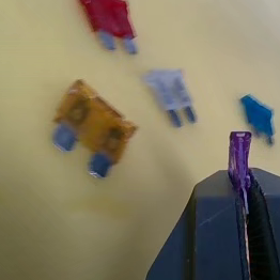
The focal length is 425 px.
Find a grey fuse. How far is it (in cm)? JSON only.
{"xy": [171, 92], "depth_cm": 15.4}
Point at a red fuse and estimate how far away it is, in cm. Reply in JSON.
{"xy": [106, 14], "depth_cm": 14.5}
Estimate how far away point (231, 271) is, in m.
0.06
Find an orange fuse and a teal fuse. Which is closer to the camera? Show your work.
Orange fuse: at (94, 123), depth ≈ 11.2 cm
Teal fuse: at (256, 115), depth ≈ 20.1 cm
Compare the depths: 11.2 < 20.1
Answer: orange fuse
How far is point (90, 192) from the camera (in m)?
0.10
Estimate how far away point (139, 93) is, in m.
0.14
